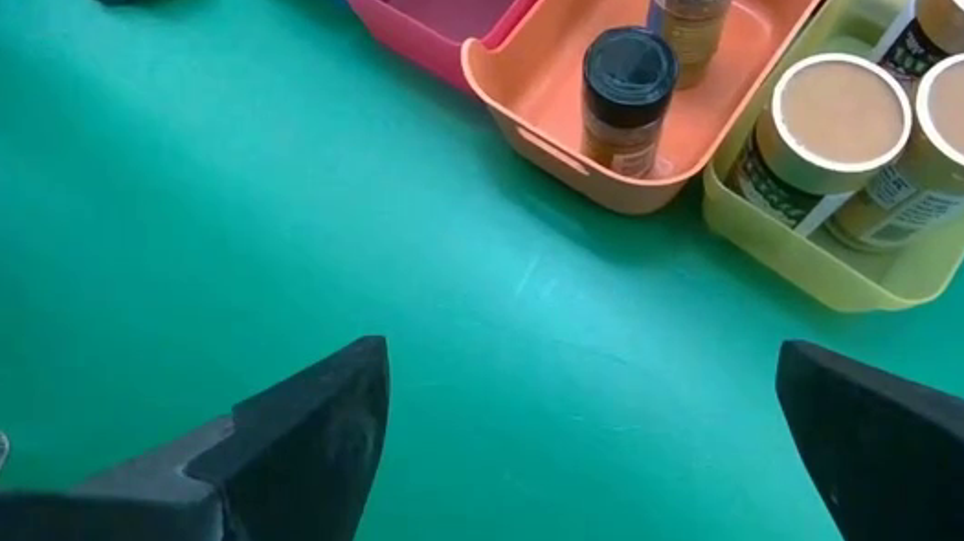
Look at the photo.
If I drag the tan-lidded spice jar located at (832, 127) straight toward the lid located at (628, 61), which way does it move in the image, right or left? left
If the gripper moved sideways into the tan-lidded spice jar, which side of the gripper, right or left, would lead into the contact, as the camera sees it? right
To tow the lid closer to the centre of the photo, which side of it should the rope be tied to, right or left? left
